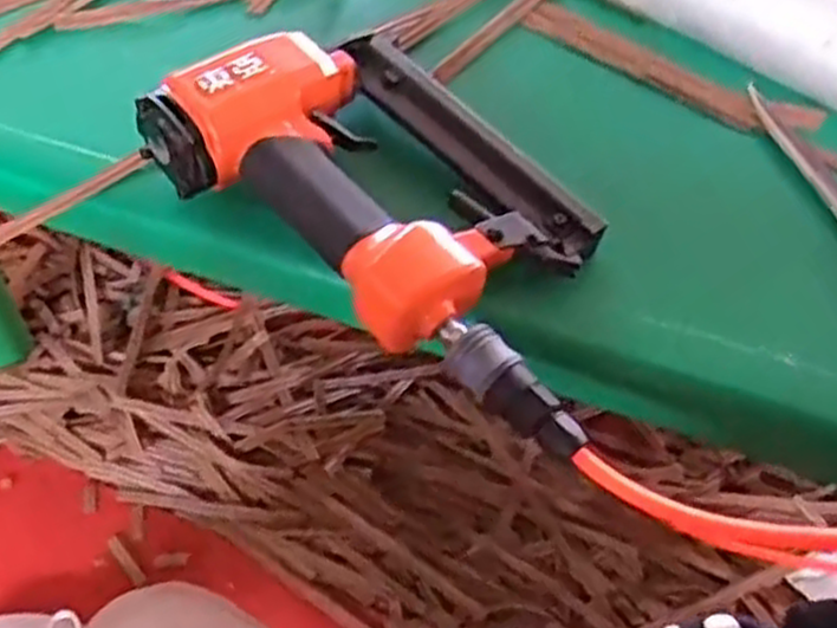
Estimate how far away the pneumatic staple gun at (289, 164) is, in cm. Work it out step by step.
Endpoints: (136, 101), (604, 228)
Real size ~ 25.6 cm
Size in the image = sqrt((604 - 136)**2 + (228 - 101)**2) = 485 px
Focal length ~ 930 px
Distance from the camera = focal length * real size / size in the image = 930 * 25.6 / 485 = 49.1 cm
